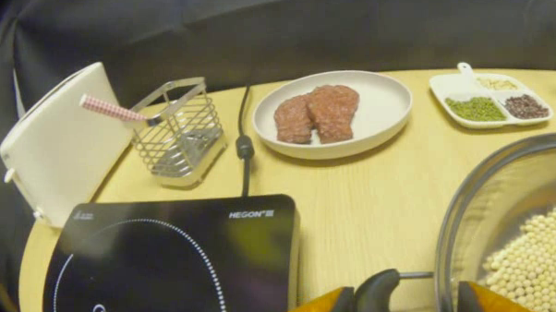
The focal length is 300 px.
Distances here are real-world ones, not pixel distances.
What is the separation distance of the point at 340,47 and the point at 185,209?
1.409ft

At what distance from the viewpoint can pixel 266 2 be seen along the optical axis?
47.9cm

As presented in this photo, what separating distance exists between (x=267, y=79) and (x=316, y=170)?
1.055 feet

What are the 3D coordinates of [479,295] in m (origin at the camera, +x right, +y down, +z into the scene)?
(0.087, 0.078, 0.100)

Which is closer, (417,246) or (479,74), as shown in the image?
(417,246)

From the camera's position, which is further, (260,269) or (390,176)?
(390,176)

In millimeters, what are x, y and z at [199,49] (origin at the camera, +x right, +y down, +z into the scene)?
(-178, -236, 558)

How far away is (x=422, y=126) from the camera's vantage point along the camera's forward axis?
35.2 cm

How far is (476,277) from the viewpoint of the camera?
15.6cm

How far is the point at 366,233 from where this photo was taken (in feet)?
0.806

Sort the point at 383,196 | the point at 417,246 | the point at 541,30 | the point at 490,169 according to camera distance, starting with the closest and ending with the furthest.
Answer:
the point at 490,169, the point at 417,246, the point at 383,196, the point at 541,30

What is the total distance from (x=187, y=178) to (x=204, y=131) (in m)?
0.079

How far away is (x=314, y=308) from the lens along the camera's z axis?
0.123m

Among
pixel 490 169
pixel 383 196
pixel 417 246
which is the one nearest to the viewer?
pixel 490 169

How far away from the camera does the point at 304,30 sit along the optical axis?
50.5 centimetres

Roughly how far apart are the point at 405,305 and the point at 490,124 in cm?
27.3

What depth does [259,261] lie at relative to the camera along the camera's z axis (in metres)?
0.188

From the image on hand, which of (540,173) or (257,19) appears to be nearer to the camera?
(540,173)

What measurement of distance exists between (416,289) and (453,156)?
0.187 m

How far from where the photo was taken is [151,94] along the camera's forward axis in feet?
1.239

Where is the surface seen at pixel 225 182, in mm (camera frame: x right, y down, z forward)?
(-66, 35, 362)

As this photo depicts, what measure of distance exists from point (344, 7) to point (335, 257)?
1.518ft

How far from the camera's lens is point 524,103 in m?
0.316
